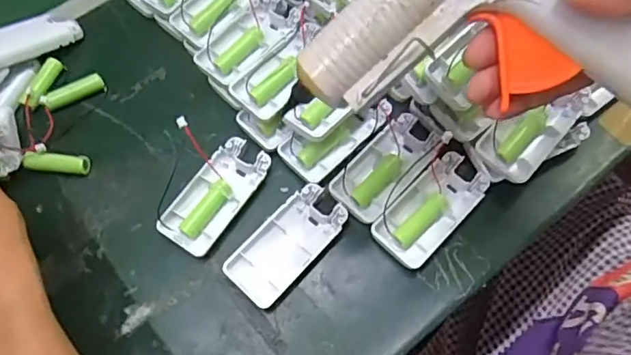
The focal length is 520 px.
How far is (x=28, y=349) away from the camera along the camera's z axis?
0.864 ft

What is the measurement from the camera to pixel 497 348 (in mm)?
574

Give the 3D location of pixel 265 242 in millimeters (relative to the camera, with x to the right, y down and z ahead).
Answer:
(-37, 48, 385)

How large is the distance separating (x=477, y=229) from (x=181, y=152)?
24.2 centimetres

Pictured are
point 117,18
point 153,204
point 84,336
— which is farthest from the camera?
point 117,18

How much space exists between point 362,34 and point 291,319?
0.683 feet

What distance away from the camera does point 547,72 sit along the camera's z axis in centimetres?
25.7

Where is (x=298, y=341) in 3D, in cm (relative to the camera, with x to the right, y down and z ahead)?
(-1.2, 11.5, 36.5)

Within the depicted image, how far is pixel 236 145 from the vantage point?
0.417 meters

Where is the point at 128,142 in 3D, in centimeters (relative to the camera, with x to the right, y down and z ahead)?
(-15.5, -2.9, 43.4)

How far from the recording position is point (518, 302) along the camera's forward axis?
23.02 inches

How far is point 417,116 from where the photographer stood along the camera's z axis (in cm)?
42.1

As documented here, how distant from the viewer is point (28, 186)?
415mm

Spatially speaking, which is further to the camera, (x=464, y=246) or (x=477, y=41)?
(x=464, y=246)

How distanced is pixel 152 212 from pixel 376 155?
0.591ft

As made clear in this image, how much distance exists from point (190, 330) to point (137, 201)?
0.362 ft

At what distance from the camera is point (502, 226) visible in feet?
1.302

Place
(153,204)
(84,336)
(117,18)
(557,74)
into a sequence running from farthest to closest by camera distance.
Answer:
(117,18) > (153,204) > (84,336) > (557,74)

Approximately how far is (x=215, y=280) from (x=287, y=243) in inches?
2.31

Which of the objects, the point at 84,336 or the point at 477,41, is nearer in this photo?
the point at 477,41

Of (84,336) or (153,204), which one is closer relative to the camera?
(84,336)

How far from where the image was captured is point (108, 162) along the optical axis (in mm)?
427

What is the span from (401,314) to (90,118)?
300 mm
